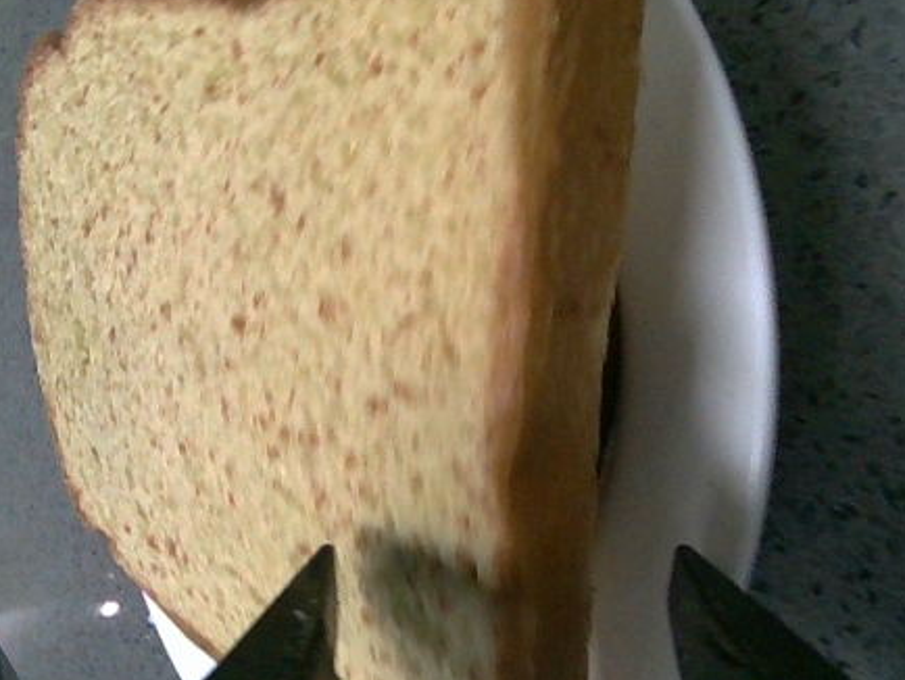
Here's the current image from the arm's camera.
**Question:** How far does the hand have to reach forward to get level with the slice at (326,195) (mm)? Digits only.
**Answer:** 27

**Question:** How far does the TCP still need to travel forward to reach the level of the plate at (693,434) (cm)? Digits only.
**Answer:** 1.2

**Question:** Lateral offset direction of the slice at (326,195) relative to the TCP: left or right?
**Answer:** left

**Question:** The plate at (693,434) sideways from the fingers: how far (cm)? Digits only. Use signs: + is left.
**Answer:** -2.7

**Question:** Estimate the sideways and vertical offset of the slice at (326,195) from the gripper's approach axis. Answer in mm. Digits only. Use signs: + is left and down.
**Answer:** 20, -37

